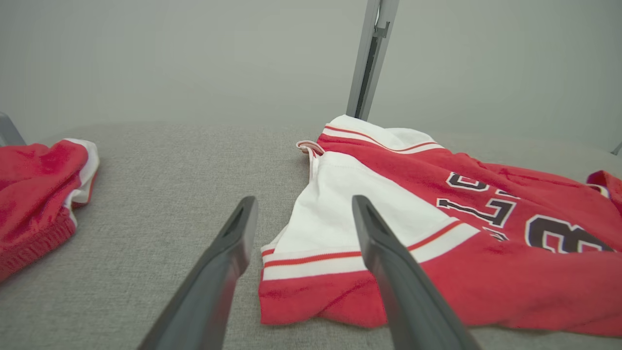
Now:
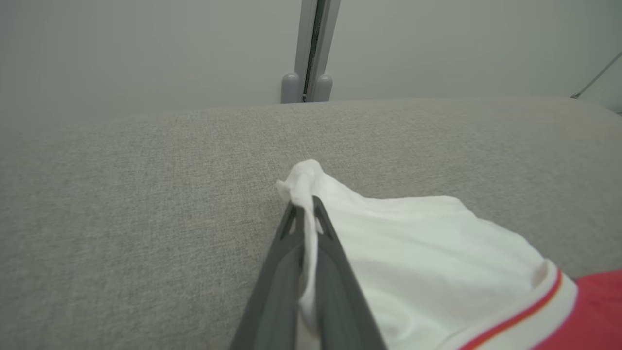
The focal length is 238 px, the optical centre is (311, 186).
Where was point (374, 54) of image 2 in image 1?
[412, 109]
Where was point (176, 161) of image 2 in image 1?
[287, 134]
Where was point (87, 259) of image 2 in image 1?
[256, 152]
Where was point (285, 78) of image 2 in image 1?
hidden
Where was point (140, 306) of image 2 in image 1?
[276, 164]
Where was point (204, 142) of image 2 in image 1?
[298, 130]
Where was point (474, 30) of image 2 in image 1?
[498, 91]
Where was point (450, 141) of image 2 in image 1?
[440, 143]
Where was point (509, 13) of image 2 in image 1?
[529, 77]
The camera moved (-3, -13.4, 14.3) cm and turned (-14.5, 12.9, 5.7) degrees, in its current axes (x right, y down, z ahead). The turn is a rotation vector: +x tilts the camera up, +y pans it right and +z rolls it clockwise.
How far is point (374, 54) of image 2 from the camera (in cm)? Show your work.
In image 1: (412, 109)
Lens distortion: small
Corrected for the turn = (412, 109) rotated by (14.5, -12.9, -5.7) degrees = (350, 35)
Parallax in x = 350 - 374 = -24 px
Pixels from centre = 350 - 311 = 39 px
Depth = (focal length * move right - pixels from centre * move ahead) / parallax = (238 * (-3) - 39 * 14.3) / (-24) = (-714 - 557.7) / (-24) = -1271.7 / (-24) = 53.0 cm
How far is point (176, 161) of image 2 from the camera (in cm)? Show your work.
In image 1: (287, 134)
Lens distortion: small
Corrected for the turn = (287, 134) rotated by (14.5, -12.9, -5.7) degrees = (216, 67)
Parallax in y = 67 - 161 = -94 px
Pixels from centre = 67 - 186 = -119 px
Depth = (focal length * move down - pixels from centre * move ahead) / parallax = (238 * (-13.4) - (-119) * 14.3) / (-94) = (-3189.2 - (-1701.7)) / (-94) = -1487.5 / (-94) = 15.8 cm
